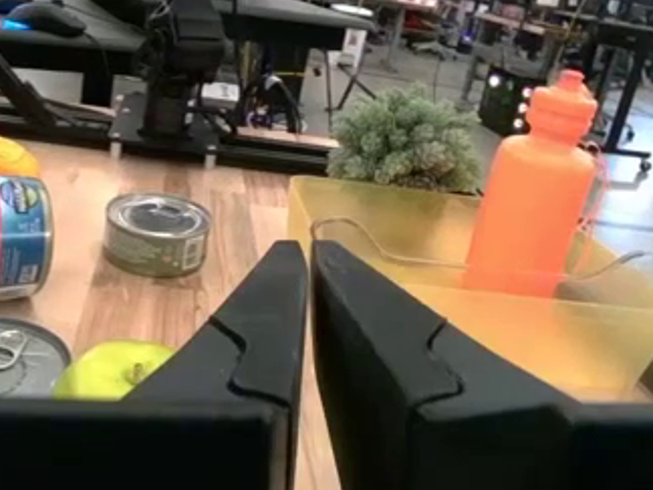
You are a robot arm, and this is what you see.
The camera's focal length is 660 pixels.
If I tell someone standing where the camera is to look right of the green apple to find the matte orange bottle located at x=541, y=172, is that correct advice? Yes
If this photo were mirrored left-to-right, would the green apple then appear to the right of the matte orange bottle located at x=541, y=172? Yes
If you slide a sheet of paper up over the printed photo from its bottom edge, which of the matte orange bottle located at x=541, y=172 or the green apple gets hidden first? The green apple
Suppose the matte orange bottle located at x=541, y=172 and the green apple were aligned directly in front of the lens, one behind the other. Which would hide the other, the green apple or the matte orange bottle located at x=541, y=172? The green apple
